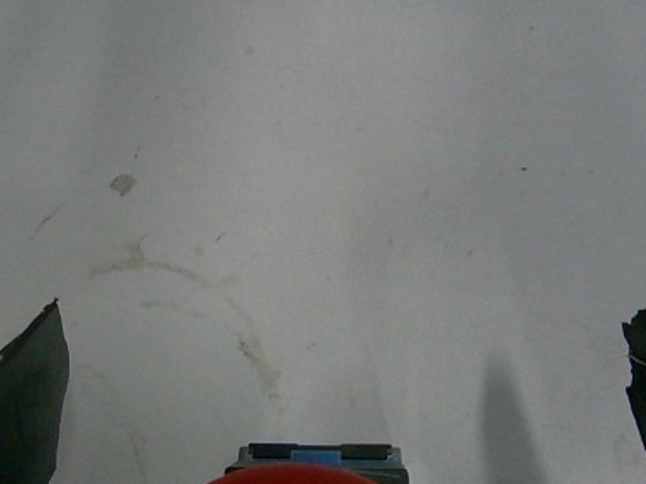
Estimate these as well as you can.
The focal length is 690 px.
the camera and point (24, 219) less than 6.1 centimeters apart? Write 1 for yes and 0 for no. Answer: 0
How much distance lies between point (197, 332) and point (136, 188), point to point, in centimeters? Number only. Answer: 3.5
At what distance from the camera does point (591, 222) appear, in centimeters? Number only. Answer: 14.7
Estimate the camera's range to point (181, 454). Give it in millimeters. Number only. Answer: 133
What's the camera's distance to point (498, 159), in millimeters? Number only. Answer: 151
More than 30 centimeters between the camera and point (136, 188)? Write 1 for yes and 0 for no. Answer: 0
